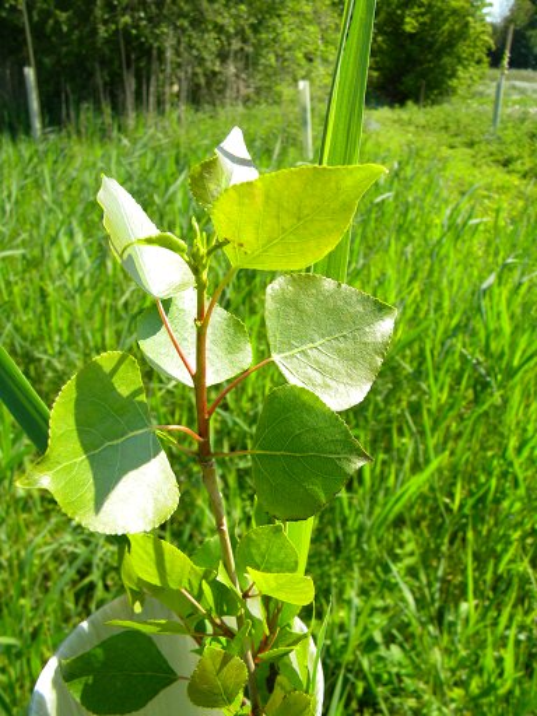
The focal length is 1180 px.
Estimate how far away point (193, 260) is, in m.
0.560
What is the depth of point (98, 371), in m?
0.529
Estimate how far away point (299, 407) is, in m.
0.552
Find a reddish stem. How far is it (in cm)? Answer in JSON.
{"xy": [174, 339], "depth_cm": 57.6}
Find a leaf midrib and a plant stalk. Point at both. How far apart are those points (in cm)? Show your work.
Leaf midrib: at (99, 449), depth ≈ 52.5 cm
Plant stalk: at (211, 474), depth ≈ 59.6 cm
Difference across the image ≈ 5.0 cm
Depth difference = 59.6 − 52.5 = 7.1 cm
Total distance = √(difference across the image² + depth difference²) = √(5.0² + 7.1²) = 8.7 cm
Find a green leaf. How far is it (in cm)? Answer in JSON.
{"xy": [106, 452], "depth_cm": 52.7}
